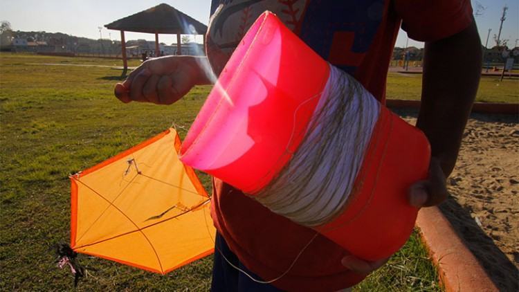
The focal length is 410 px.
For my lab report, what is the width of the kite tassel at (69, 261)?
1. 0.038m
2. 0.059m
2

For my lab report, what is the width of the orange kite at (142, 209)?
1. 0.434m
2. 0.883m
1

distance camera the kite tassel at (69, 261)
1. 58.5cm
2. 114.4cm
2

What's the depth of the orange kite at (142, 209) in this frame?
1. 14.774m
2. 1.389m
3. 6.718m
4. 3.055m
2

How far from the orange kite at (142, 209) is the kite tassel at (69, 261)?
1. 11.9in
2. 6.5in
1

